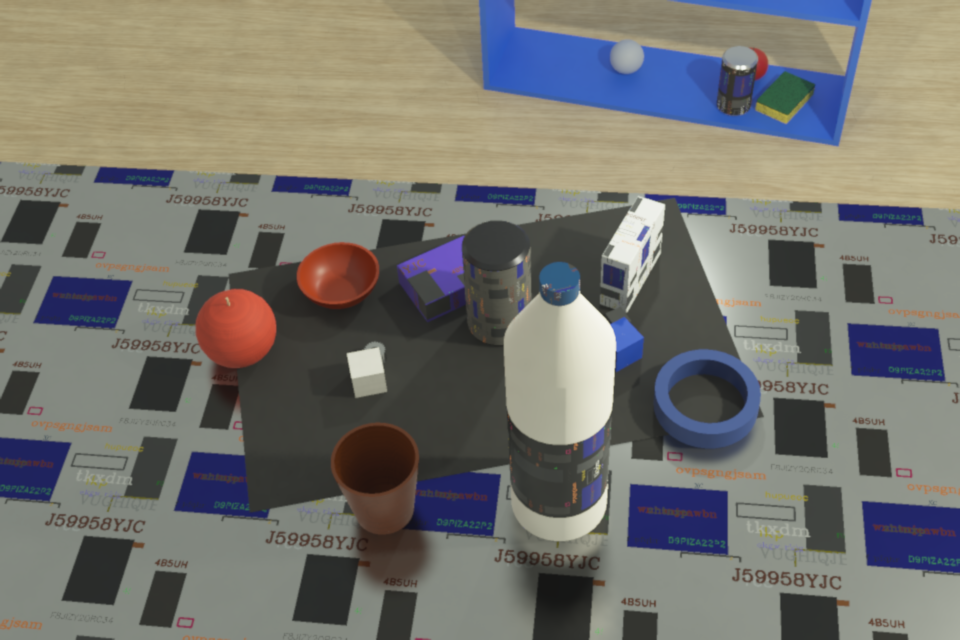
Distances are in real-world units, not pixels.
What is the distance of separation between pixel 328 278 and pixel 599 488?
41.0cm

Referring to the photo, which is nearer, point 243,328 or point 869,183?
point 243,328

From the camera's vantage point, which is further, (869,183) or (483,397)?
(869,183)

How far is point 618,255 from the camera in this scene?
1.29 metres

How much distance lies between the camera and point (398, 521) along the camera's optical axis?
1171 mm

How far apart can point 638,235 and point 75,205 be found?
2.114ft

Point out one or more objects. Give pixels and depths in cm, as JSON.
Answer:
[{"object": "box", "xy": [631, 254], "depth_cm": 128.9}, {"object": "block", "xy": [367, 372], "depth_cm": 126.5}]

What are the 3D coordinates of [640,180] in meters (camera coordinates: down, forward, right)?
(-0.259, 2.411, 0.298)

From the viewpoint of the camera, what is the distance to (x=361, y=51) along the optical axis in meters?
2.69

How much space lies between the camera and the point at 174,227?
4.750 feet

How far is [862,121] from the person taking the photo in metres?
2.49

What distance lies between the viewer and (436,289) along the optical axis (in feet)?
4.37

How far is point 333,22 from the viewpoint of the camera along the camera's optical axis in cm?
275.3

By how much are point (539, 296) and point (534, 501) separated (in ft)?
0.78

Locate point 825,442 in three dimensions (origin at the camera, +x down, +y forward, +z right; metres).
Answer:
(0.116, 1.229, 0.327)

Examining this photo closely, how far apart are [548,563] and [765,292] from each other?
39.0cm

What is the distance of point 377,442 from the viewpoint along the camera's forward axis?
3.859 feet

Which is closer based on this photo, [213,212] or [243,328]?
[243,328]
